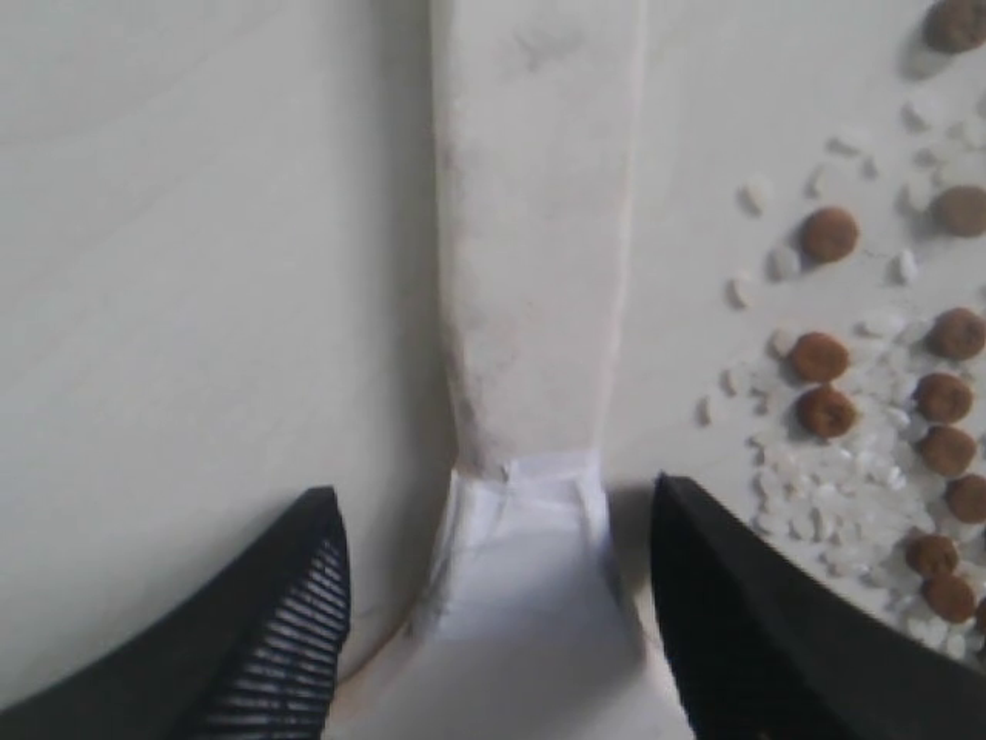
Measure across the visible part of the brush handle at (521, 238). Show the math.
Real span ≈ 2.4 cm
Edge pixels: (441, 238), (627, 238)
Span in the image = 627 − 441 = 186 px
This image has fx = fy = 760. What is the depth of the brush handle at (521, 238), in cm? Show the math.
Distance from the camera = focal length × real span ÷ span in the image = 760 × 2.4 ÷ 186 = 9.8 cm
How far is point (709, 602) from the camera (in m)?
0.093
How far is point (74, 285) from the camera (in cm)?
11.2
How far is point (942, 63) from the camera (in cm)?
10.1
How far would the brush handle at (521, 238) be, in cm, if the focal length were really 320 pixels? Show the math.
Distance from the camera = focal length × real span ÷ span in the image = 320 × 2.4 ÷ 186 = 4.1 cm
